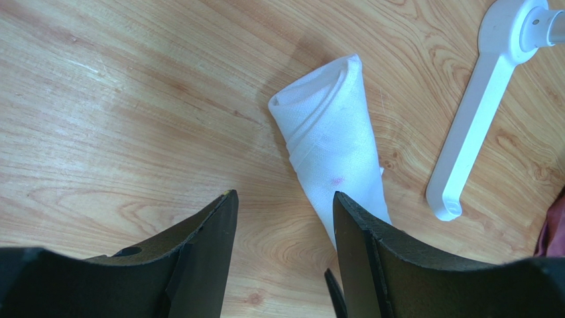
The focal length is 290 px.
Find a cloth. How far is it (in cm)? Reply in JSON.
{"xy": [318, 107], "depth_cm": 17.3}
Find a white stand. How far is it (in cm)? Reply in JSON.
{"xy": [522, 26], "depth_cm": 23.9}
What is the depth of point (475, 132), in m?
0.27
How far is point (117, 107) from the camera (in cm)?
15.6
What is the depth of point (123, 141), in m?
0.16
